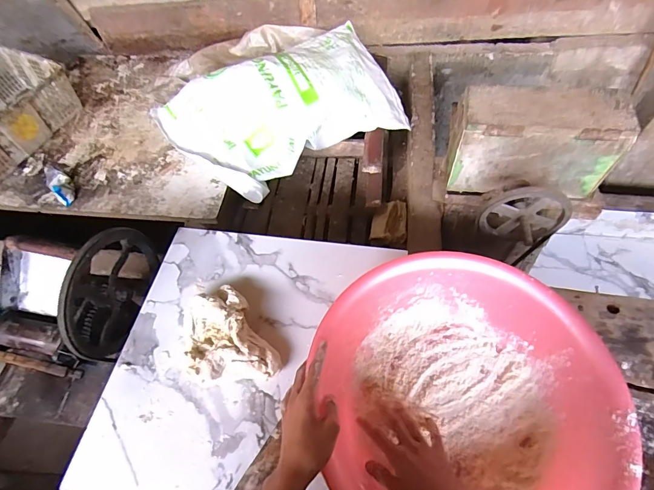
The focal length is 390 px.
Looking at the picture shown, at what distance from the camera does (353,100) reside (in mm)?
1109

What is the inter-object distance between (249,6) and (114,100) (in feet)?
2.006

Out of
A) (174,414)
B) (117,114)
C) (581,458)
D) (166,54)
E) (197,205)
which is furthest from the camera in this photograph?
(166,54)

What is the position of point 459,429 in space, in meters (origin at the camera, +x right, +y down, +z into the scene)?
(0.201, 0.279, 0.586)

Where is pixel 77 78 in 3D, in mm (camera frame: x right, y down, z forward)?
(-991, -660, 1536)

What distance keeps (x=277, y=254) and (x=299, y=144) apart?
45.8 centimetres

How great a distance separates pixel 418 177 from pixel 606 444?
80.5 centimetres

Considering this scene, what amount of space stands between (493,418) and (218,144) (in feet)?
3.212

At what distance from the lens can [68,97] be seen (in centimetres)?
136.7

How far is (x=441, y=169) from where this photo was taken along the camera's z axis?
1.076 m

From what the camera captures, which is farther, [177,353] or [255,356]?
[177,353]

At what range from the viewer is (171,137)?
1160mm

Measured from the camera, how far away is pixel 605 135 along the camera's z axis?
0.811 m

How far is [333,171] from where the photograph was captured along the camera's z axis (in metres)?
1.393

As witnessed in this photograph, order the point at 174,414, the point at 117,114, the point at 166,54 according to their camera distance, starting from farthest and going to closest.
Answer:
1. the point at 166,54
2. the point at 117,114
3. the point at 174,414

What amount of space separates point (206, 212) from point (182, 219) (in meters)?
0.079

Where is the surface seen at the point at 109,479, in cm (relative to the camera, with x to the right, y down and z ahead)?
(-33.6, 36.2, 59.7)

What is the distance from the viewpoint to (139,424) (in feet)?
2.073

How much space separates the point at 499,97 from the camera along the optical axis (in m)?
0.864

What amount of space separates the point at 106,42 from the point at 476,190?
61.23 inches

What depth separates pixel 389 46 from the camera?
152.0 cm

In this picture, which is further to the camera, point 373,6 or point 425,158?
point 373,6

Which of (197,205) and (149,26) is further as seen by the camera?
(149,26)
